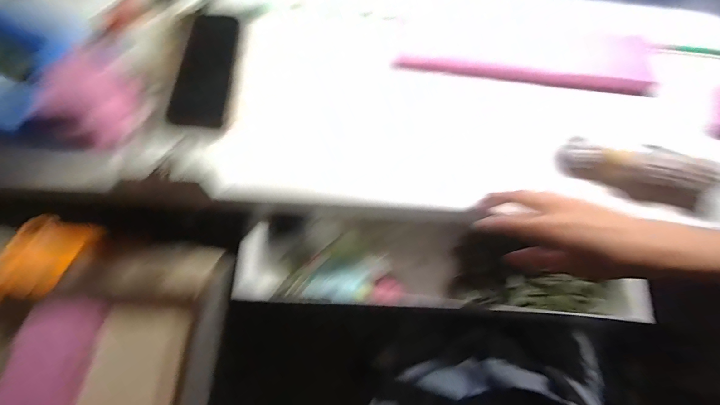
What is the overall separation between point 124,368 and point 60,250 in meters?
0.145

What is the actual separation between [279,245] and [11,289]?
0.855ft

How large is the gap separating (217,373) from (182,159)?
0.744ft

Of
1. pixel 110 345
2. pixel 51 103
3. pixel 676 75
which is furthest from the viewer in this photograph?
pixel 676 75

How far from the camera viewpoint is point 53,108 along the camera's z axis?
14.13 inches

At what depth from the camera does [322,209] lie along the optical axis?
424 millimetres

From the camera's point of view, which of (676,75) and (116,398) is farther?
(676,75)

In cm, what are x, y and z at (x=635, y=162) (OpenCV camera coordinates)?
(29.4, -4.3, 38.6)

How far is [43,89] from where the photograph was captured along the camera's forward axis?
1.171ft

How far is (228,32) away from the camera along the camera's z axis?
1.374 feet

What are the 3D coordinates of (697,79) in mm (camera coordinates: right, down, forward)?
(451, -165, 485)

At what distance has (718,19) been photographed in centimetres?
49.2

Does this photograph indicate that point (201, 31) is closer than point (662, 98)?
Yes

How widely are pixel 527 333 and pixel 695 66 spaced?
41.8 cm

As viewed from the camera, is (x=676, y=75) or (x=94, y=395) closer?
(x=94, y=395)

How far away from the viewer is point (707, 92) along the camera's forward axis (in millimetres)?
485

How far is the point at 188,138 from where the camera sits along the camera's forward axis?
352mm

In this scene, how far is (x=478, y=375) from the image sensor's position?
1.301ft

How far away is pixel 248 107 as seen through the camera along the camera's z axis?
0.366 m

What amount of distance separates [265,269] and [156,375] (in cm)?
16.6

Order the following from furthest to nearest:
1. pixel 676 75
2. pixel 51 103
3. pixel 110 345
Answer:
1. pixel 676 75
2. pixel 110 345
3. pixel 51 103

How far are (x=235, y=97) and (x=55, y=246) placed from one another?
0.816 ft

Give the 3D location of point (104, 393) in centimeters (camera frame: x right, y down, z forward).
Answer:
(-27.0, 20.2, 38.3)
